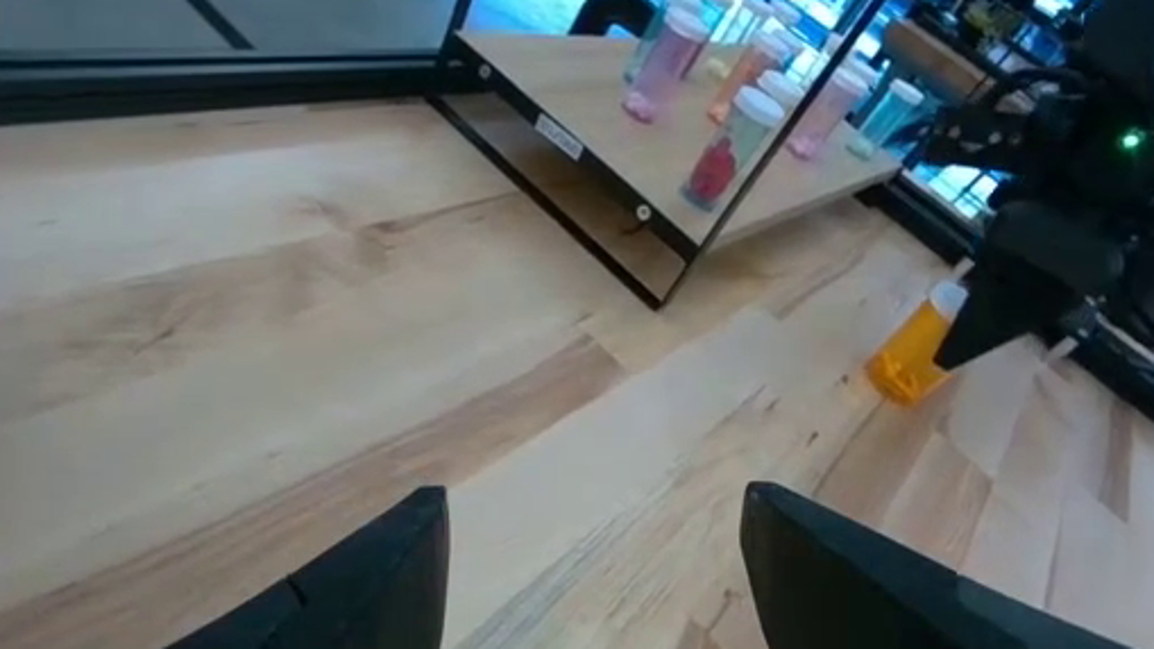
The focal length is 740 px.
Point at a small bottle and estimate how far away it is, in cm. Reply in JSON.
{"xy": [756, 114], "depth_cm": 36.7}
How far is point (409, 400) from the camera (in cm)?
28.4
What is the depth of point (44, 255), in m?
0.257
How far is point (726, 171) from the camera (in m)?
0.394
